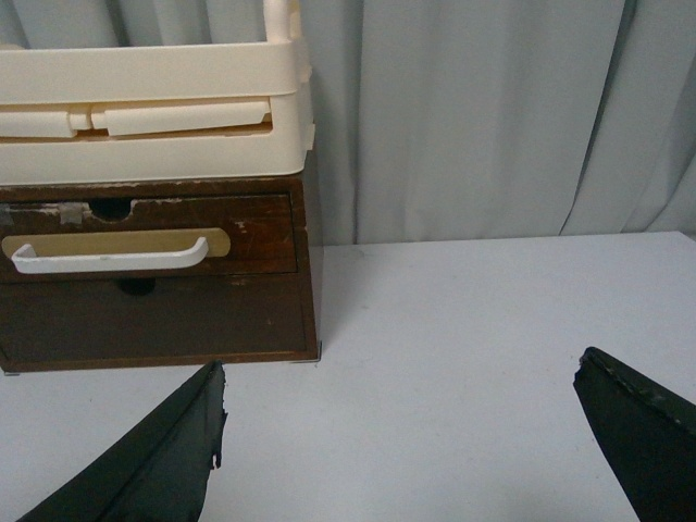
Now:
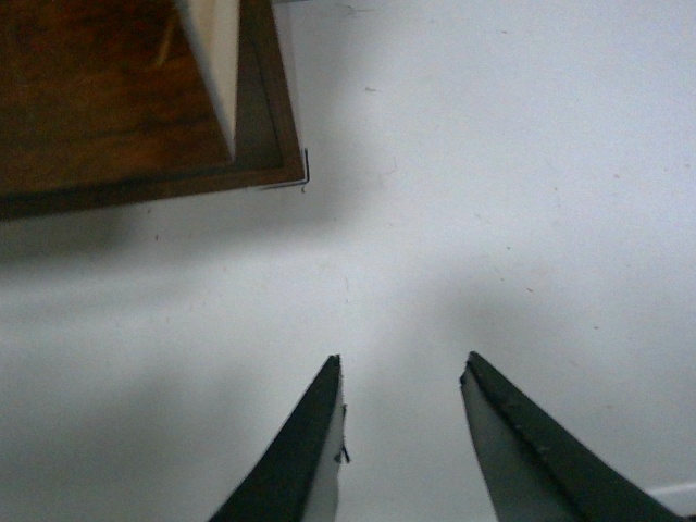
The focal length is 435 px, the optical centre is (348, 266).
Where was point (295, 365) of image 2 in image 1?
[268, 426]
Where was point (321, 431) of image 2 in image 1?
on the gripper
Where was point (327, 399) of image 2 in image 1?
on the gripper
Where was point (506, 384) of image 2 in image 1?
on the gripper
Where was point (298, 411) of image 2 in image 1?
on the gripper
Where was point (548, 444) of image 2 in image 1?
on the gripper
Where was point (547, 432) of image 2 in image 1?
on the gripper
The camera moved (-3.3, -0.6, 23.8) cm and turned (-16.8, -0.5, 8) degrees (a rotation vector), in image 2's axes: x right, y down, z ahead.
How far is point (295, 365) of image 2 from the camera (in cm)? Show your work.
Match in image 1: (268, 426)
Lens distortion: small
Corrected for the turn = (268, 426) rotated by (16.8, 0.5, -8) degrees = (290, 301)
Parallax in y = 301 − 365 = -64 px
Pixels from centre = 301 − 266 = 35 px
Depth = (focal length × move down − pixels from centre × move ahead) / parallax = (435 × (-0.6) − 35 × 23.8) / (-64) = (-261 − 833) / (-64) = -1094 / (-64) = 17.1 cm
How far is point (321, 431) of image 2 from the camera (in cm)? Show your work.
Match in image 1: it moves with the camera, so can't triangulate
Depth ≈ 7.6 cm
